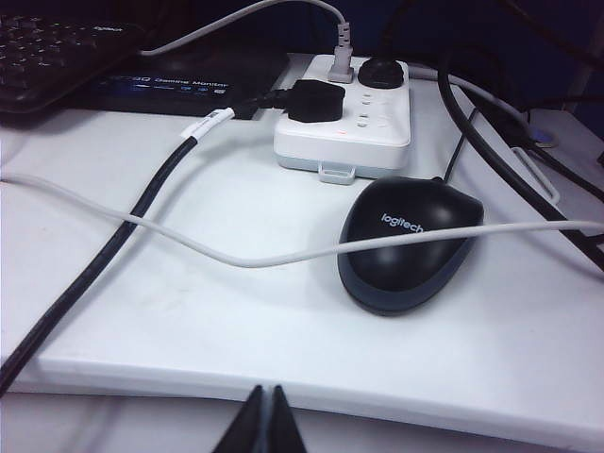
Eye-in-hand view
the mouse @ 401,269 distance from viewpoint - 19.4 cm.
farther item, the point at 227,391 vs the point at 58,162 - The point at 58,162.
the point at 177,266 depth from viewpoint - 21.8 cm.
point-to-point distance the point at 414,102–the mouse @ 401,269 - 27.9 cm.
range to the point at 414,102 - 42.6 cm.
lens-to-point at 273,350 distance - 18.2 cm.
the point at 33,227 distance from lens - 23.3 cm.
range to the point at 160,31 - 43.1 cm.
